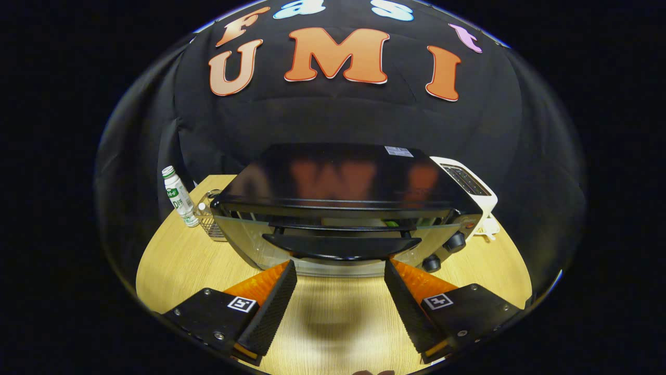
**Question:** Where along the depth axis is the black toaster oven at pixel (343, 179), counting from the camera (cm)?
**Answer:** The camera is separated from the black toaster oven at pixel (343, 179) by 18.9 cm.

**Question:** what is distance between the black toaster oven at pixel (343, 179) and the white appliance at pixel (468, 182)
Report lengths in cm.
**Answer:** The distance separating the black toaster oven at pixel (343, 179) and the white appliance at pixel (468, 182) is roughly 29.6 cm.

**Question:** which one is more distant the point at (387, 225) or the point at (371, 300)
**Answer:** For the point at (387, 225) versus the point at (371, 300), the deeper object is the point at (371, 300).

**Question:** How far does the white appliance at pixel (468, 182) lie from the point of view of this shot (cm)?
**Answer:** Along the camera's viewing axis, the white appliance at pixel (468, 182) is 29.1 cm out.

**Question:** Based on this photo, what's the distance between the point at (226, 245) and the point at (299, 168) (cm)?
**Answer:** Straight-line distance, the point at (226, 245) to the point at (299, 168): 26.9 cm.

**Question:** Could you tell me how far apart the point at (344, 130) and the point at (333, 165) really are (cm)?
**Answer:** Measured in 3D, the distance from the point at (344, 130) to the point at (333, 165) is 41.1 cm.

